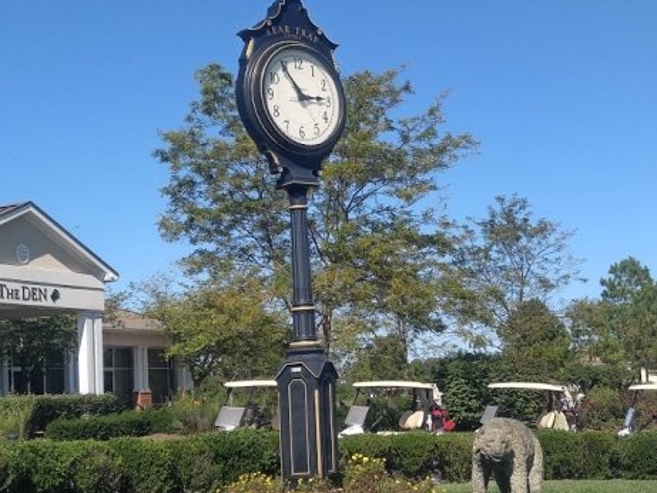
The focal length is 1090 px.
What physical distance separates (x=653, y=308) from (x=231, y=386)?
36.2 metres

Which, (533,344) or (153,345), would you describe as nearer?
(533,344)

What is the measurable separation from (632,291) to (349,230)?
41.4 m

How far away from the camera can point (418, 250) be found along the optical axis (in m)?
29.0

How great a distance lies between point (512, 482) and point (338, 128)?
4.44m

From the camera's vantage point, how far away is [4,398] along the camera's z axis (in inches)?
1037

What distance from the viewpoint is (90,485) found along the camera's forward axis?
12.1 metres

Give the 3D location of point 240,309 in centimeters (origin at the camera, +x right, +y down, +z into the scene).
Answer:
(-219, 158, 2724)

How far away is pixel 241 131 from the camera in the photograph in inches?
1207

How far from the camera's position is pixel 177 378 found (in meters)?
41.6

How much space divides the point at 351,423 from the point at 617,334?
65.9 ft

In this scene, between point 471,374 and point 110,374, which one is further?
point 110,374

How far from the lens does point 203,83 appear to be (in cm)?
3159

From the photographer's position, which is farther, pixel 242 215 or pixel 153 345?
pixel 153 345

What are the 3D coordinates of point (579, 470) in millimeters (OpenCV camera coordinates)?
(3842, 3440, 16421)

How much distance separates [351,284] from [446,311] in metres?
2.97

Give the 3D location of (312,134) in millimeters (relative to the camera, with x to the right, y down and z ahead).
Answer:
(-170, -1247, 12149)

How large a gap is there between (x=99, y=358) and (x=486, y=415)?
1858 cm

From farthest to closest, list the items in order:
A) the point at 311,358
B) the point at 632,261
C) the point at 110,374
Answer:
the point at 632,261 > the point at 110,374 > the point at 311,358

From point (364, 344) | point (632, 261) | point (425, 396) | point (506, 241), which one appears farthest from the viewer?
point (632, 261)

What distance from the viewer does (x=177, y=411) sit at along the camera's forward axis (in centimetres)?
2852

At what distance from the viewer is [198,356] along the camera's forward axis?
116 feet

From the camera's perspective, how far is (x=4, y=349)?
105ft
